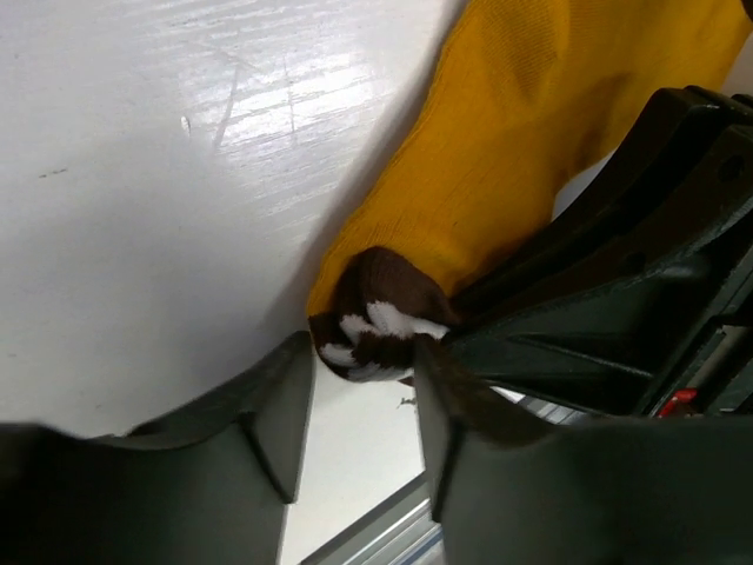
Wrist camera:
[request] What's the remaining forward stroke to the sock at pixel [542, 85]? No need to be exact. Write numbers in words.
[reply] Seven centimetres
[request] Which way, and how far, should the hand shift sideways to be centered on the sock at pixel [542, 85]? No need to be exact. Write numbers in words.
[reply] Six centimetres to the right
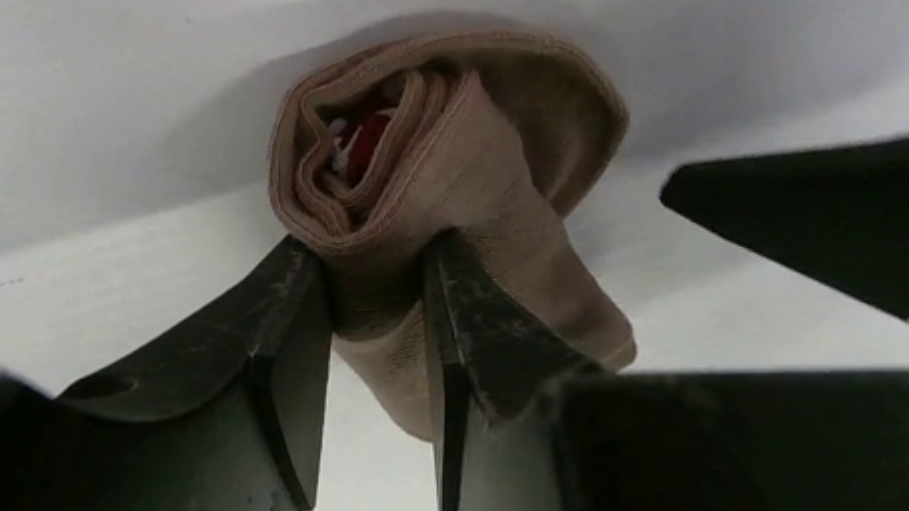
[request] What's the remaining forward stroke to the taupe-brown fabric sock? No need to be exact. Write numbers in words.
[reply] Two centimetres
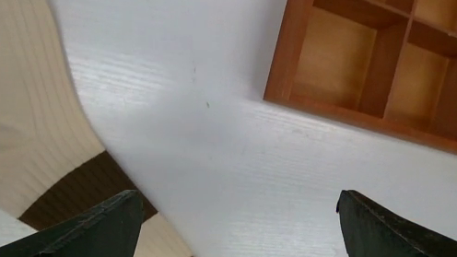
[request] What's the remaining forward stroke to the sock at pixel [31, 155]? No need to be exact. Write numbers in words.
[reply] Eight centimetres
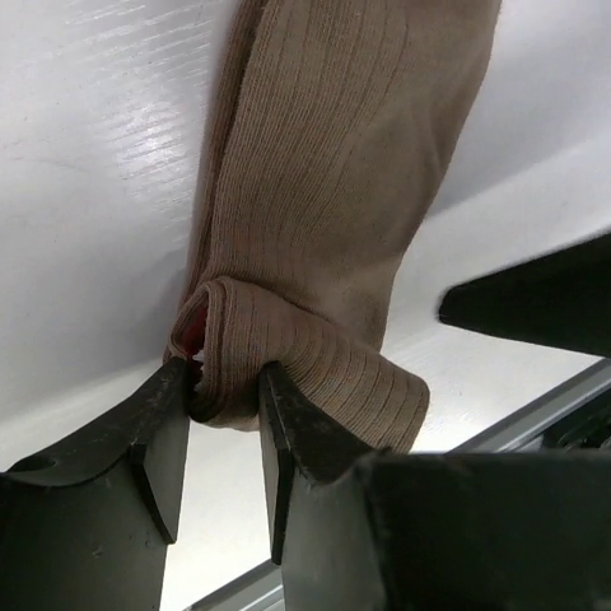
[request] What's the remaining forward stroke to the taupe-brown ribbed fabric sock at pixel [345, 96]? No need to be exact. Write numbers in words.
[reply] Four centimetres
